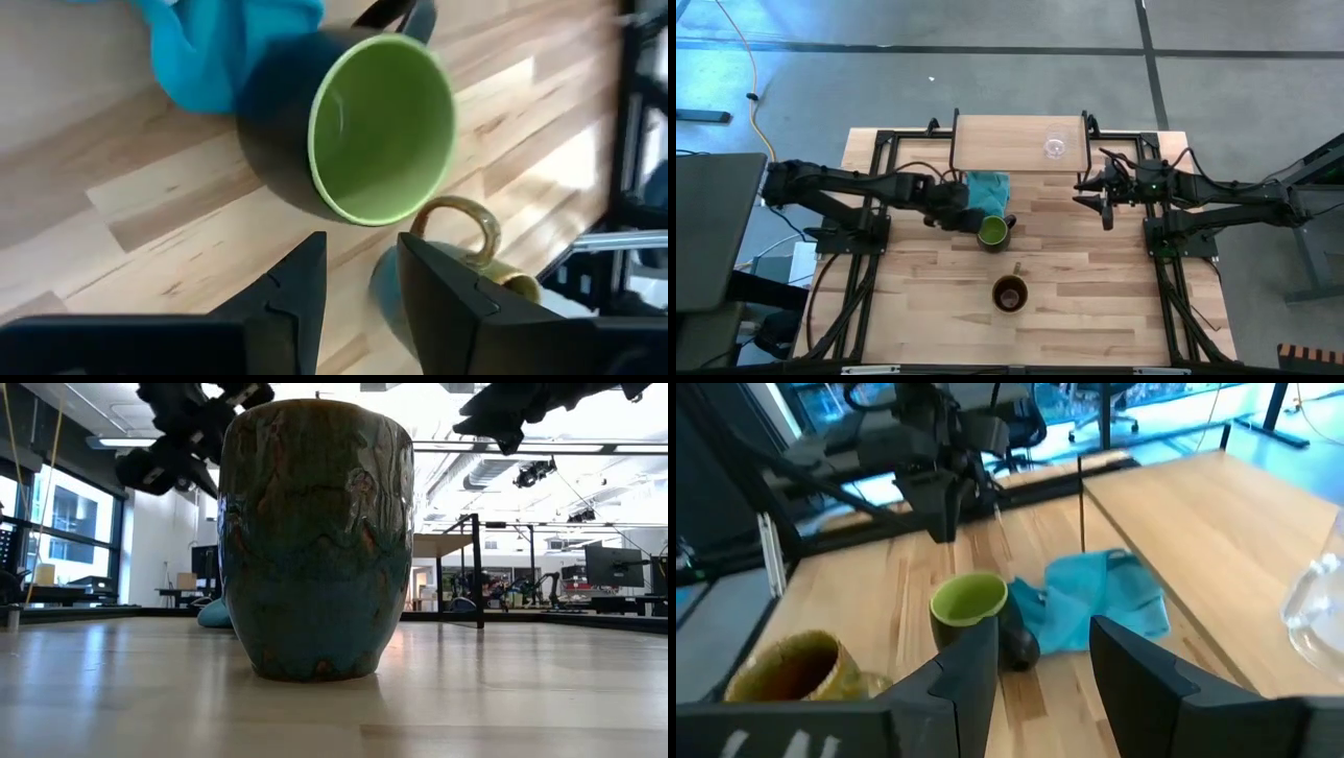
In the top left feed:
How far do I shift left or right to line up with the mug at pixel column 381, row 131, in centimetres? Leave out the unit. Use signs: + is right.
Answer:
+1.9
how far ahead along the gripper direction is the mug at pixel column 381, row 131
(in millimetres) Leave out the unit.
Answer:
125
